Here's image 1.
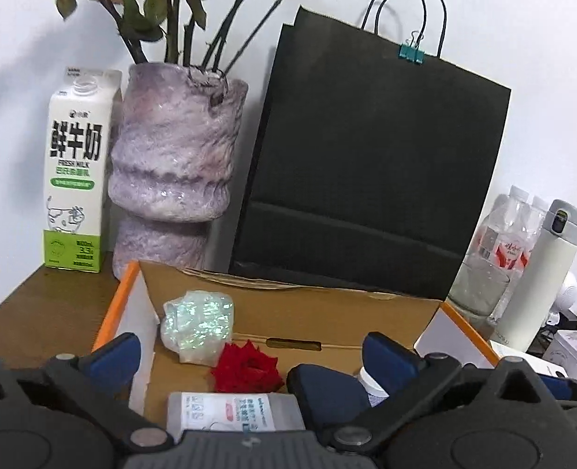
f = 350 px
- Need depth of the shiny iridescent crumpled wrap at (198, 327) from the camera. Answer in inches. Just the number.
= 10.1
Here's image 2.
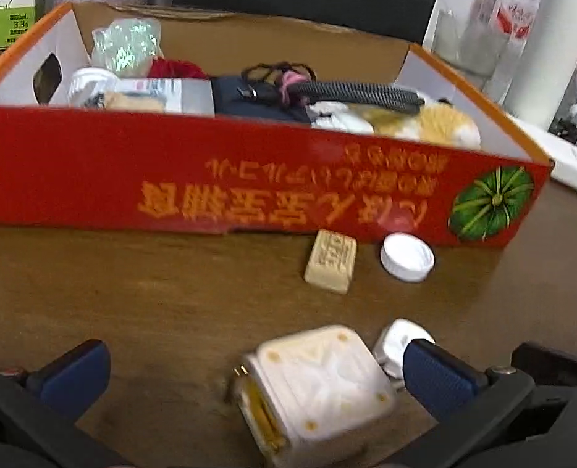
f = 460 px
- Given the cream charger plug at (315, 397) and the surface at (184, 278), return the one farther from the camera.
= surface at (184, 278)
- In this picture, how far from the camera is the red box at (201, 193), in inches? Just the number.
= 8.5
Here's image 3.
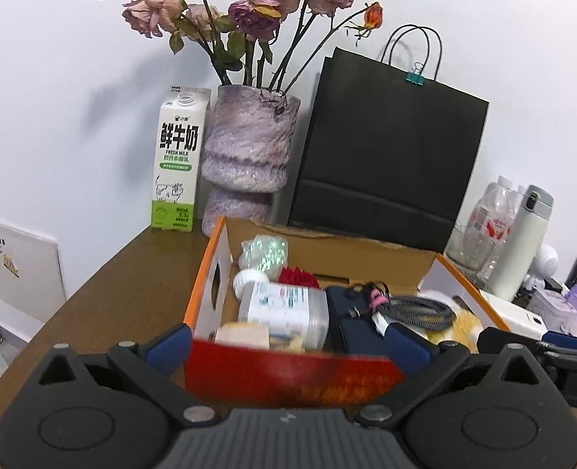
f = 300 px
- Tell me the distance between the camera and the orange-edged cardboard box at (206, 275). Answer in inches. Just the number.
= 10.0
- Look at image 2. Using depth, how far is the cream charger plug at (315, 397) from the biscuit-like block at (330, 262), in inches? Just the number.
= 3.9
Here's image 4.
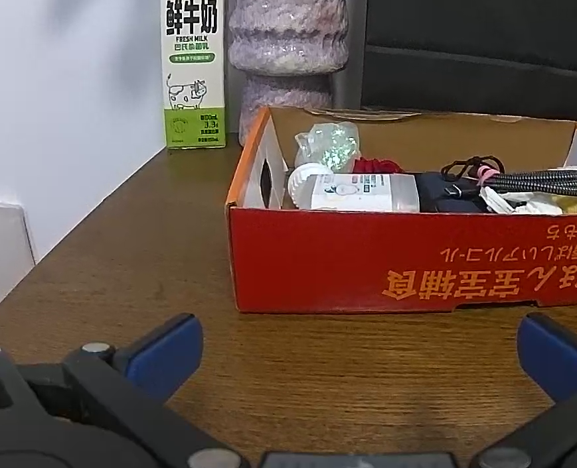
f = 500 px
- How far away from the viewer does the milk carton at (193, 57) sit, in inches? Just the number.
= 20.7
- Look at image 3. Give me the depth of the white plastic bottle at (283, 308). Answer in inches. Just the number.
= 10.8
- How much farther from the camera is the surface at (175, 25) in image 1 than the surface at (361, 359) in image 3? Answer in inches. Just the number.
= 2.5
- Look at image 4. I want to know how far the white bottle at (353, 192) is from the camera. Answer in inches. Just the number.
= 13.7
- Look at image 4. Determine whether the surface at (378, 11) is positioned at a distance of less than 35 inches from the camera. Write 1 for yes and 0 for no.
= 1
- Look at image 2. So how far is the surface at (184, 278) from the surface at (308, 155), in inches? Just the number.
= 3.2
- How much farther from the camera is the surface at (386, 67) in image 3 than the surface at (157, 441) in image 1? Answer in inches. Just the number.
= 12.6
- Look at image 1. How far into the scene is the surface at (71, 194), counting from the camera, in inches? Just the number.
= 12.7
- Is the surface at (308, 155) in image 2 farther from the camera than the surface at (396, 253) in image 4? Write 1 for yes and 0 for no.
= 0
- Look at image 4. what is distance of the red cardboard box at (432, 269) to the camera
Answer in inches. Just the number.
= 10.7
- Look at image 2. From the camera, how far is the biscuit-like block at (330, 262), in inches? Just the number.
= 9.0
